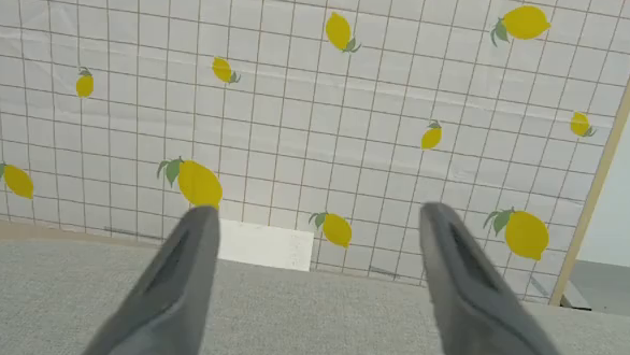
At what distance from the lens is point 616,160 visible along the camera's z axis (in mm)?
1085

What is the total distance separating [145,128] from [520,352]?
0.906 meters

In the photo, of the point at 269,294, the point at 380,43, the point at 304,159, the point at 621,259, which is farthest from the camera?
the point at 621,259

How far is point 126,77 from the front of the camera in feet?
2.927

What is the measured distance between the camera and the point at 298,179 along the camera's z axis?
0.947 meters

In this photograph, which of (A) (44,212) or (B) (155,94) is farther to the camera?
(A) (44,212)

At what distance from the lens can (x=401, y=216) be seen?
963 millimetres

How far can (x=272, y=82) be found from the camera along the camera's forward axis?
884mm

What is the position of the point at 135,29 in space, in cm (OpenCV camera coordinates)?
(-29.6, -24.5, 86.2)

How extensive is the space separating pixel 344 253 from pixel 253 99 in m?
0.334

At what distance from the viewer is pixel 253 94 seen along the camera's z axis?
0.894 meters

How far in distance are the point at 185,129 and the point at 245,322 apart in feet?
1.974

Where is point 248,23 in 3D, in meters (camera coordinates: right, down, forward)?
(-0.108, -0.250, 0.850)

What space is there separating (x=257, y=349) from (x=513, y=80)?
68.2 cm

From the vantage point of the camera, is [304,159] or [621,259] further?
[621,259]

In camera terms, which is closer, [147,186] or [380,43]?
[380,43]

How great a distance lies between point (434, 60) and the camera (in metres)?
0.861

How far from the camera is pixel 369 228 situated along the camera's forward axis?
97.5 centimetres

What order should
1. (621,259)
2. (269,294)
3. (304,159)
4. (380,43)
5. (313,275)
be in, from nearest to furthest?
(269,294), (313,275), (380,43), (304,159), (621,259)

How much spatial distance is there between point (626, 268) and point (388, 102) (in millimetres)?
718

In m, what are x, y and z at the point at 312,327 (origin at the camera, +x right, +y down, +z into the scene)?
(-0.003, 0.108, 0.381)

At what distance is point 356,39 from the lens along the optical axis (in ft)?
2.800

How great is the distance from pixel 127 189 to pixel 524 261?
74.6 cm
